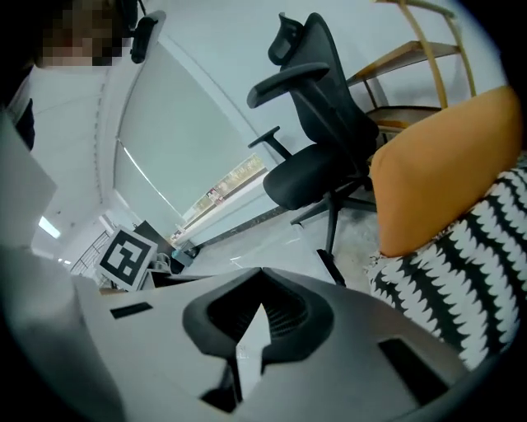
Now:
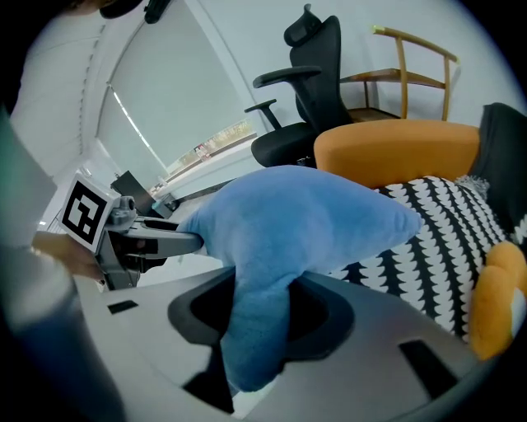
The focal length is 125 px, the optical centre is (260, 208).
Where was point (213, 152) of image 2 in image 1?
[226, 195]
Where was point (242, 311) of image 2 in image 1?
out of view
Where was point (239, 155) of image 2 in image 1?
[252, 194]
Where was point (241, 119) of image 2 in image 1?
[248, 155]
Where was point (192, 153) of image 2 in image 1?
[206, 198]
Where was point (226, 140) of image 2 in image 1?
[238, 180]
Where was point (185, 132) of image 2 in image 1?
[195, 178]
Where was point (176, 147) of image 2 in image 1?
[189, 195]
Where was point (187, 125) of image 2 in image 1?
[195, 172]
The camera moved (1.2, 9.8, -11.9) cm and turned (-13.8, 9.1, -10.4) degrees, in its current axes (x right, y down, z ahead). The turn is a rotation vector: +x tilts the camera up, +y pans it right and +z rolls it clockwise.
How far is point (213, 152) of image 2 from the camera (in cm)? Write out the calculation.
Match in image 1: (226, 195)
Lens distortion: small
Without the rotation = (226, 195) rotated by (13.8, -9.1, 10.4) degrees = (207, 153)
Shift in x = 207 - 213 = -6 px, too small to triangulate
Depth by eye ~ 152.0 cm
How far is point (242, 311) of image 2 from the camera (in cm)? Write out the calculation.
Match in image 1: out of view, so can't triangulate
Depth by eye ~ 7.3 cm
